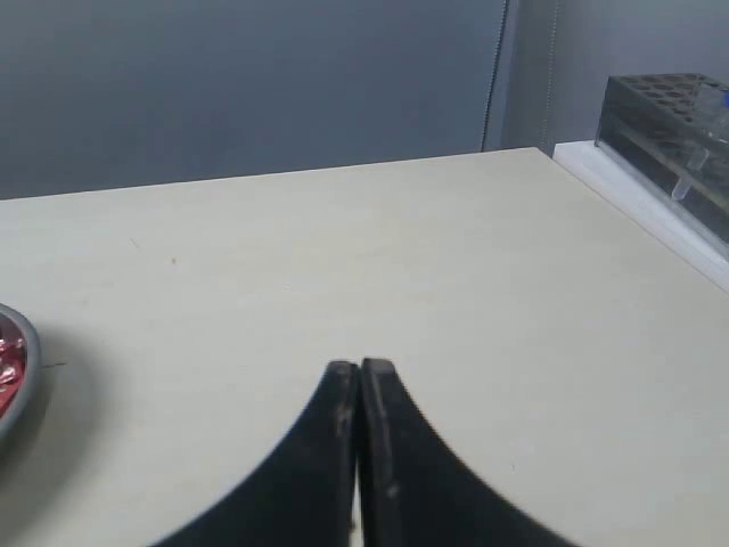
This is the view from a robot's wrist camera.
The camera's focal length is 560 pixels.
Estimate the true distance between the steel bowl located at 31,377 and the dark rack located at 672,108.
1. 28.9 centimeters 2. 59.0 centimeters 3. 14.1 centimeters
2.
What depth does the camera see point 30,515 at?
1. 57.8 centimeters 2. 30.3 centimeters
2.
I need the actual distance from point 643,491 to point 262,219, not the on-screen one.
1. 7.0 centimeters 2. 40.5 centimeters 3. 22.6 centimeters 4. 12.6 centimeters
2.
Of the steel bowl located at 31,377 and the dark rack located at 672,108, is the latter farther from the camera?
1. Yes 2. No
1.
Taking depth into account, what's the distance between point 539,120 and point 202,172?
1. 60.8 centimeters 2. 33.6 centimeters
1.
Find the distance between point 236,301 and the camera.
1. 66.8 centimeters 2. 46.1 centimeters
2.
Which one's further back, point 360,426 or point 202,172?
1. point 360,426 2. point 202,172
2.
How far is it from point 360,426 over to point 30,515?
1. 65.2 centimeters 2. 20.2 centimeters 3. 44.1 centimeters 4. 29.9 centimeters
4.
